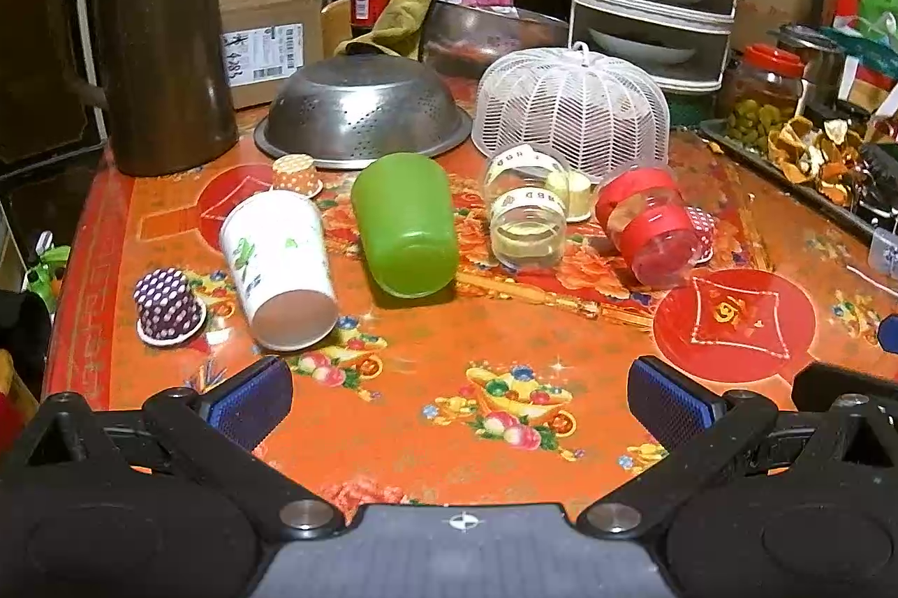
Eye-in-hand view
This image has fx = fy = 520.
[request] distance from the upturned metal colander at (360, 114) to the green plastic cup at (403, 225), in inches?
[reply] about 9.3 inches
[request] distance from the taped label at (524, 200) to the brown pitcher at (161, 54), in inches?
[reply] about 15.6 inches
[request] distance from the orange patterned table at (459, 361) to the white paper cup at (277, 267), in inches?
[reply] about 4.8 inches
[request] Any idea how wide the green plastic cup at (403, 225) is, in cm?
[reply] about 6.5 centimeters
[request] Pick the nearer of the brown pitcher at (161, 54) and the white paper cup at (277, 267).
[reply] the white paper cup
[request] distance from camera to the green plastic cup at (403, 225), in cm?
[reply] about 32.6 centimeters
